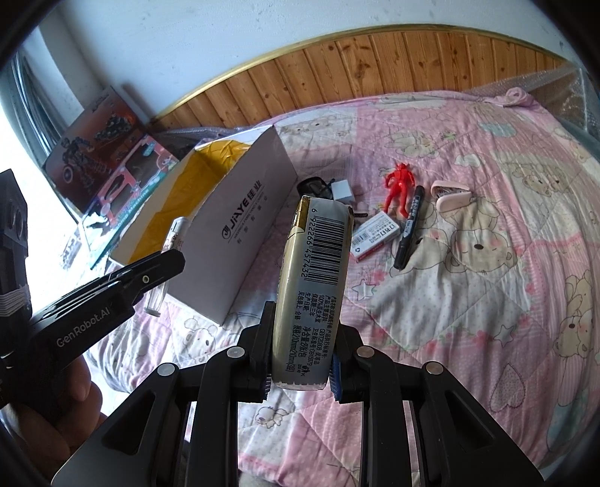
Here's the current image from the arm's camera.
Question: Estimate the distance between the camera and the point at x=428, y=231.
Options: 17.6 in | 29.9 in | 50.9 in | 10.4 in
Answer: 10.4 in

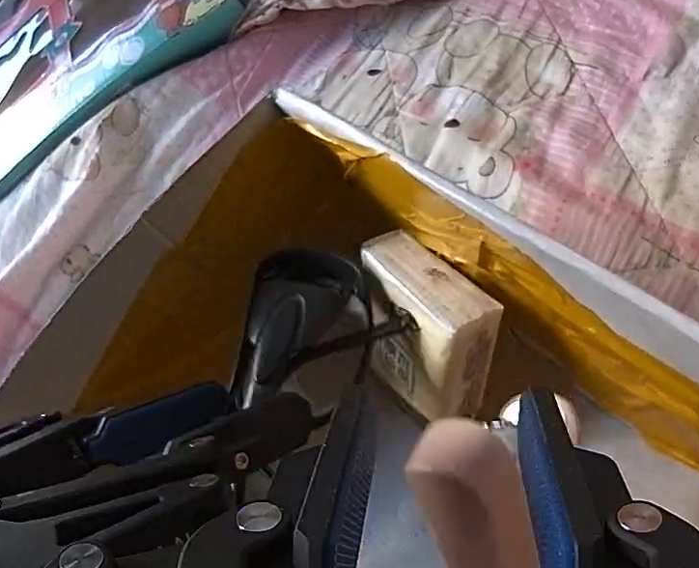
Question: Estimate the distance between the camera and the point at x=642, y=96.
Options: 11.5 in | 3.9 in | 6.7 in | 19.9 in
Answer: 11.5 in

